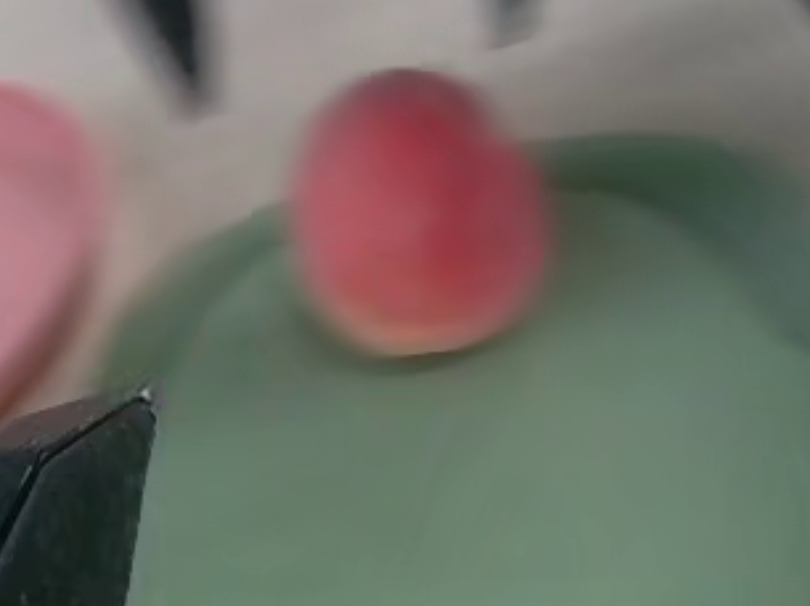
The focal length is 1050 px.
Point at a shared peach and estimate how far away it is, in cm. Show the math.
Position in the image: (414, 210)
Opposite edges: (389, 73), (444, 351)
Apparent size = √((444 − 389)² + (351 − 73)²) = 283 px
True size ≈ 6.6 cm
Distance from the camera = focal length × true size ÷ apparent size = 1050 × 6.6 ÷ 283 = 24.5 cm
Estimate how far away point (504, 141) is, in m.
0.244
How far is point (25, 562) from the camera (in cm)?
7.0
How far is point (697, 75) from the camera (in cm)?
31.6
